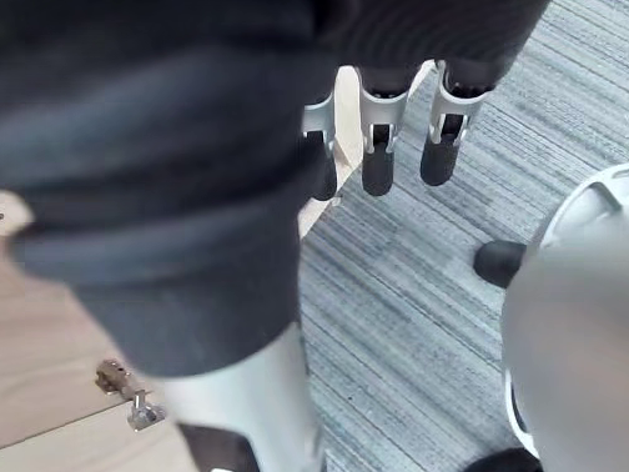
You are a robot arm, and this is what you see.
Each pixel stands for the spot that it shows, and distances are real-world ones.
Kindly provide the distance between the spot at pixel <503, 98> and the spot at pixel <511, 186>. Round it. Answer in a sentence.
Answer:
Measured in 3D, the distance from the spot at pixel <503, 98> to the spot at pixel <511, 186> is 5 inches.
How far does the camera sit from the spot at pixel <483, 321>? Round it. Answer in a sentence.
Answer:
Looking through the camera, the spot at pixel <483, 321> is about 21 inches away.
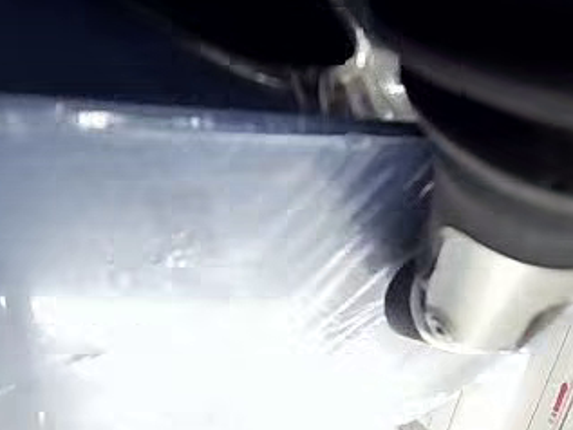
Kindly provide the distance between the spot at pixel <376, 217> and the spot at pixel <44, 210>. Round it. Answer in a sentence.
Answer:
Measured in 3D, the distance from the spot at pixel <376, 217> to the spot at pixel <44, 210> is 2 inches.
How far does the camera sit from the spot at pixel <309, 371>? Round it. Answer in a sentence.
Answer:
Looking through the camera, the spot at pixel <309, 371> is about 5 inches away.
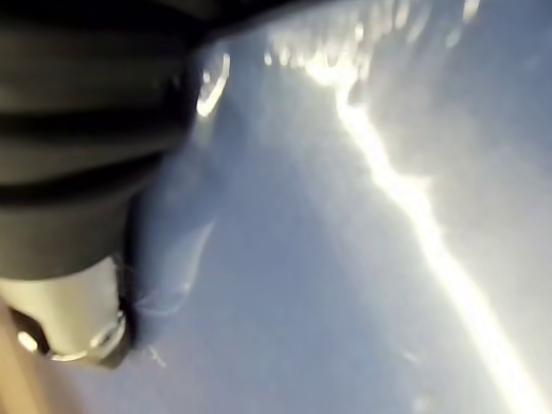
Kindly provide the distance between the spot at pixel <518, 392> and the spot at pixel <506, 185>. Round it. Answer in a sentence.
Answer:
Measured in 3D, the distance from the spot at pixel <518, 392> to the spot at pixel <506, 185> is 3 inches.
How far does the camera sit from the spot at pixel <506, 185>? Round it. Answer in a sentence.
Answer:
Looking through the camera, the spot at pixel <506, 185> is about 5 inches away.
